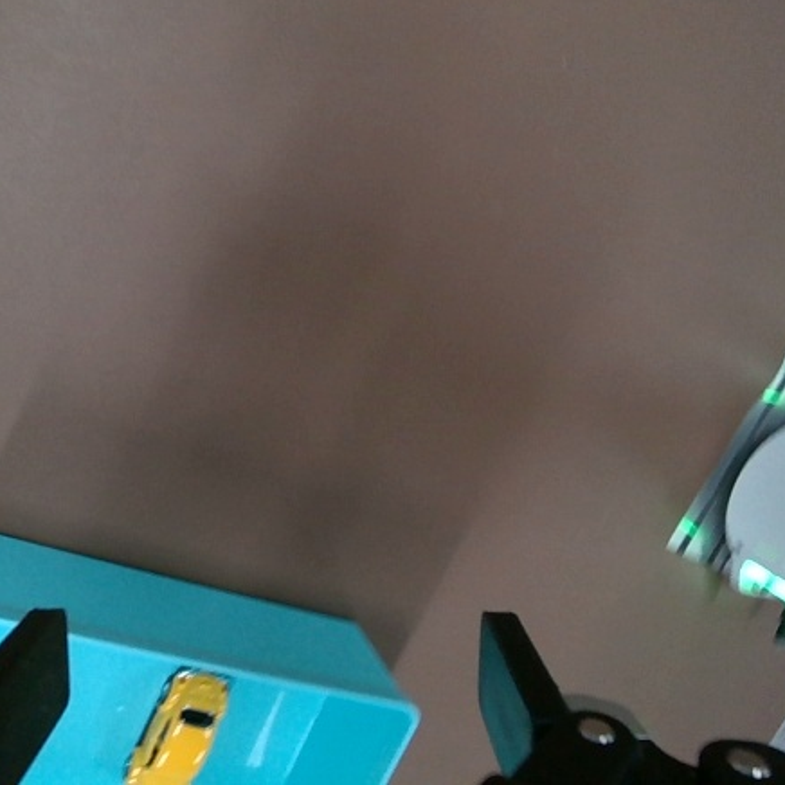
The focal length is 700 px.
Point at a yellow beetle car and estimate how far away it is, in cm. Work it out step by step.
Pixel: (182, 730)
Edges: (149, 718), (209, 748)
Apparent size = √((209 - 149)² + (748 - 718)²) = 67 px
Physical size ≈ 4.2 cm
Distance from the camera = focal length · physical size / apparent size = 700 · 4.2 / 67 = 43.9 cm
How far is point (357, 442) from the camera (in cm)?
45.5
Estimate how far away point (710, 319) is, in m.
0.502
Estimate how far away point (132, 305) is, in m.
0.391
